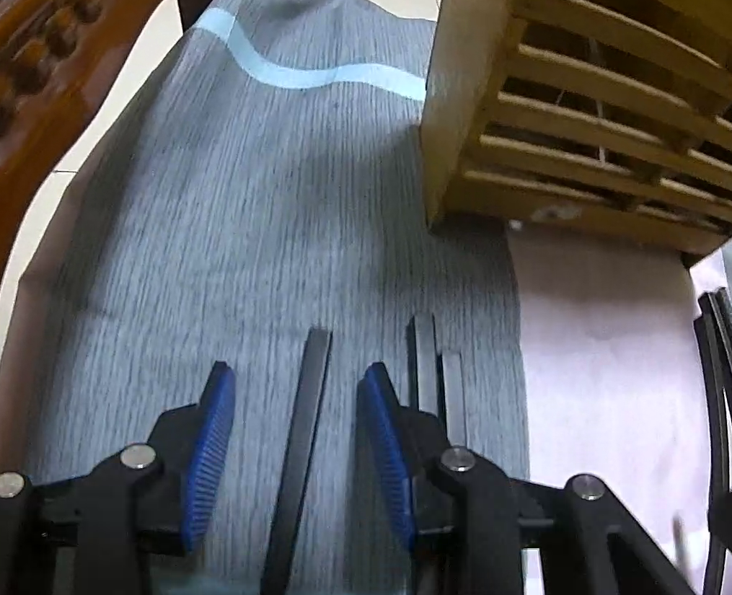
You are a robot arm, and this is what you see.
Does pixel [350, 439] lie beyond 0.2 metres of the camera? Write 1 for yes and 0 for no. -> 0
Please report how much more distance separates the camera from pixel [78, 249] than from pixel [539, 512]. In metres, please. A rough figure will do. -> 0.05 metres.
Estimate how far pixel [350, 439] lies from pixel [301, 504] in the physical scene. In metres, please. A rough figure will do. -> 0.02 metres.
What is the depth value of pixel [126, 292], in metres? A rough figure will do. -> 0.13 metres.
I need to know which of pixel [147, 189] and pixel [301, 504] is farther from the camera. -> Pixel [147, 189].
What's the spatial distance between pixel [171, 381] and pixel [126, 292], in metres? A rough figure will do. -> 0.03 metres.
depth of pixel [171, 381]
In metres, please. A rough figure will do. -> 0.12 metres.
